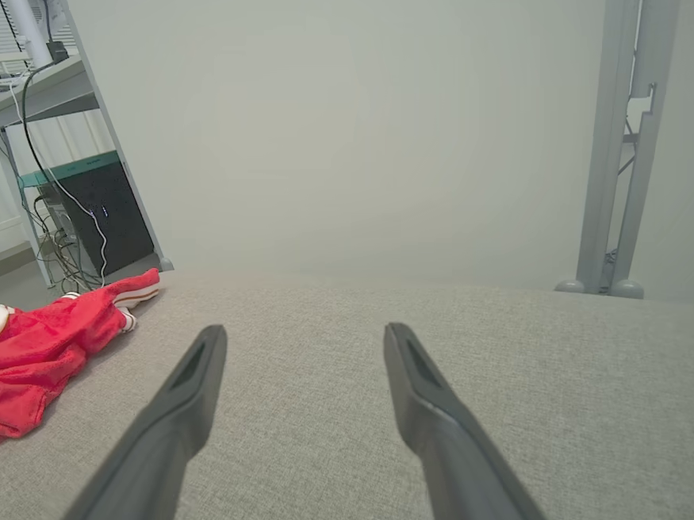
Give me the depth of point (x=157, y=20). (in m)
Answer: approx. 0.75m
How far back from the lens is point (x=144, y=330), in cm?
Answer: approx. 39cm
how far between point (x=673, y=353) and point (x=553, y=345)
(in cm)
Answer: approx. 7cm
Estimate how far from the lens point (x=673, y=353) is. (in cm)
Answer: approx. 27cm
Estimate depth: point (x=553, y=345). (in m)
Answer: approx. 0.29m
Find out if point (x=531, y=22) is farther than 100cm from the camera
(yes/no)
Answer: no
